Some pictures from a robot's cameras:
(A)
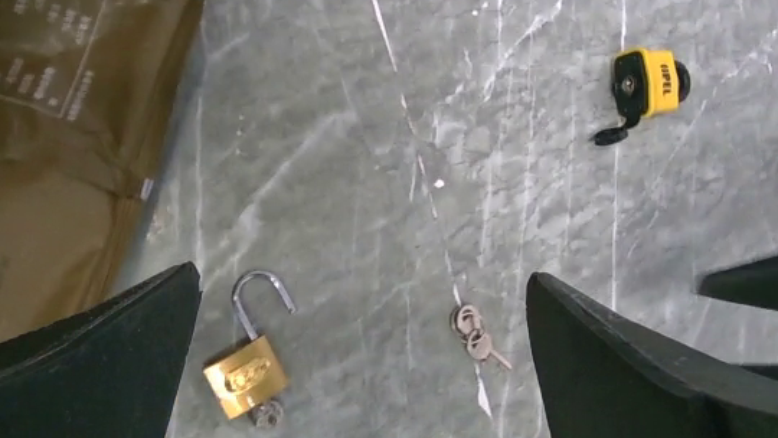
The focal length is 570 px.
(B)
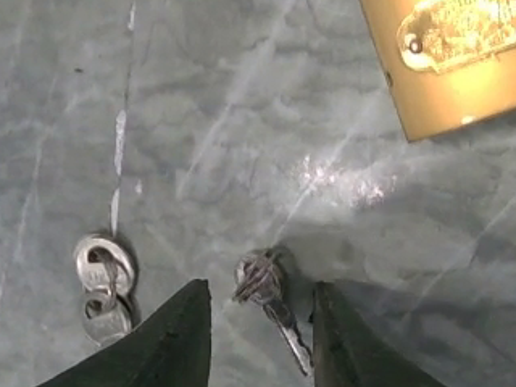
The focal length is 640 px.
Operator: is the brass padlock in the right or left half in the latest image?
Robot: right
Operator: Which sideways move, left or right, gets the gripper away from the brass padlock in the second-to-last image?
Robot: right
